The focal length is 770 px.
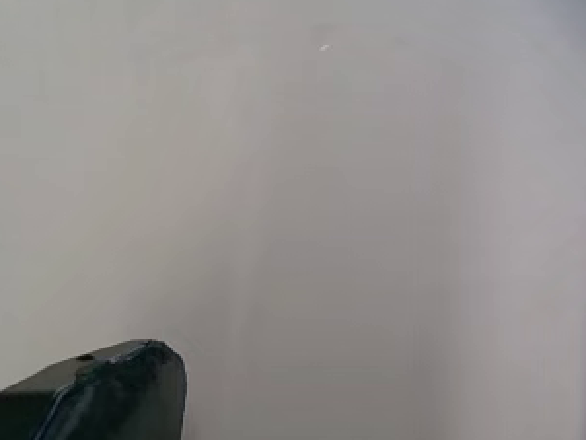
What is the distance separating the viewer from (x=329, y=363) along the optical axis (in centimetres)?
12.8

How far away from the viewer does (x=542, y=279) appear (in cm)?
13.0

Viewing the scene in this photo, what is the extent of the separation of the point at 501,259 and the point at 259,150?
2.13 inches

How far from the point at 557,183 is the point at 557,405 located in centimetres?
4.6

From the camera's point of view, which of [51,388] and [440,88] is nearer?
[51,388]

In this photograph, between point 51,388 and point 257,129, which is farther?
point 257,129

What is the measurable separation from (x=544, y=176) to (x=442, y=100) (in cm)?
2.8

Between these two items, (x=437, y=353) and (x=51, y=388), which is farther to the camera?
(x=437, y=353)

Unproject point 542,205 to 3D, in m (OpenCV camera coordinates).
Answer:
(0.047, -0.003, 0.139)

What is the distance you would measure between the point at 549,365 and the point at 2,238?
0.105 metres

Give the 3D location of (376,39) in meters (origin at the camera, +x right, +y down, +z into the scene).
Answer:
(0.019, -0.039, 0.169)

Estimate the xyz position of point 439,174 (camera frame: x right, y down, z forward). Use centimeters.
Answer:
(2.9, -0.9, 14.8)

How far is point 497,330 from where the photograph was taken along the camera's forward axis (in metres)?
0.127

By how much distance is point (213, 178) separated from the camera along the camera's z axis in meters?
0.156

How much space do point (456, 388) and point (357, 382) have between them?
0.65 inches

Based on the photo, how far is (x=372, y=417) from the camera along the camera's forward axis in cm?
12.1

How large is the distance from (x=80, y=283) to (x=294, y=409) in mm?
48

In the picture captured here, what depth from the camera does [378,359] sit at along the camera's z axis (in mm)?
128

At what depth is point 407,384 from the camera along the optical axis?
125 millimetres

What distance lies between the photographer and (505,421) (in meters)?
0.116

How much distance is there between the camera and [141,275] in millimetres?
143
